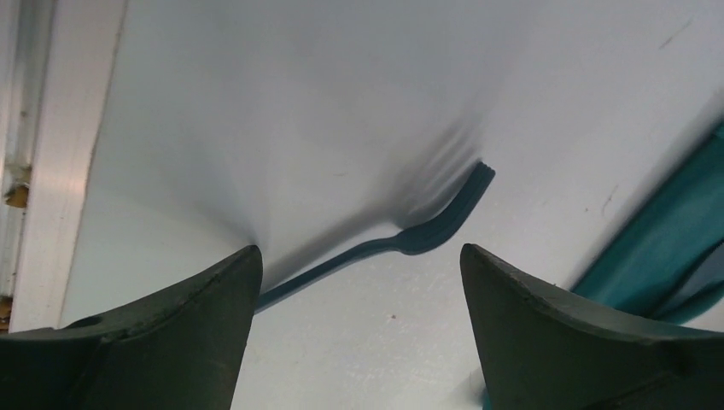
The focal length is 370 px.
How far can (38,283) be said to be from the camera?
0.143 metres

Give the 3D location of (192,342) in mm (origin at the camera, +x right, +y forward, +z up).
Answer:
(-42, 89, -33)

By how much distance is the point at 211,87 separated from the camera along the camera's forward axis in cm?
11.1

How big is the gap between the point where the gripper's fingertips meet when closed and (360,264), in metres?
0.020

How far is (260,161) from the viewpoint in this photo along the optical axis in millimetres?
128

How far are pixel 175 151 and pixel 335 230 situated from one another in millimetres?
66

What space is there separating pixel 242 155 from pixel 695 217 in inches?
8.53

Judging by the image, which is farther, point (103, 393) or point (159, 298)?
point (159, 298)

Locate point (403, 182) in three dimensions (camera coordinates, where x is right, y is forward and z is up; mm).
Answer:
(16, 146, 10)

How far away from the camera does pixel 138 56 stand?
10.3cm

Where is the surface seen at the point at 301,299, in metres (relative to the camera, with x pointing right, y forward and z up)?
(-0.029, 0.172, -0.044)

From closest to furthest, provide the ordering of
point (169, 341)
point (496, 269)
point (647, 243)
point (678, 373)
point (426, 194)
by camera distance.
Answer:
1. point (678, 373)
2. point (169, 341)
3. point (496, 269)
4. point (426, 194)
5. point (647, 243)

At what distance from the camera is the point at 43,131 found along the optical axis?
0.113m

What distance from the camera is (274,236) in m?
0.148

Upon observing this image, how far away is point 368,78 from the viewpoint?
120 millimetres

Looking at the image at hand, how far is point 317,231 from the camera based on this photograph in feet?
0.497

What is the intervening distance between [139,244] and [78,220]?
0.021 m

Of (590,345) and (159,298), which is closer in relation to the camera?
(590,345)

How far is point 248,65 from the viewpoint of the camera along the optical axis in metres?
0.110

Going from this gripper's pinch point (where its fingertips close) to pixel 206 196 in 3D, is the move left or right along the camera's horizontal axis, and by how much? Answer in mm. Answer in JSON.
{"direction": "left", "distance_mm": 55}

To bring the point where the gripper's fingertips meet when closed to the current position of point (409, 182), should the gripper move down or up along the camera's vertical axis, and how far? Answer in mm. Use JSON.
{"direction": "up", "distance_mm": 27}

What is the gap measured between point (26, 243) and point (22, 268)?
13 millimetres

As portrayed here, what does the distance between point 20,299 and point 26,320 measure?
0.012 m

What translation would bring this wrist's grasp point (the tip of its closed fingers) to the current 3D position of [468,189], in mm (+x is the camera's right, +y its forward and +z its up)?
(45, 4, 25)

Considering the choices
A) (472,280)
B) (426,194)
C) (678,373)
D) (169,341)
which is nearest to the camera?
(678,373)

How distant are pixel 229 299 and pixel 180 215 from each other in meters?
0.042

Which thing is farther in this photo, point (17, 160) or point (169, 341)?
point (17, 160)
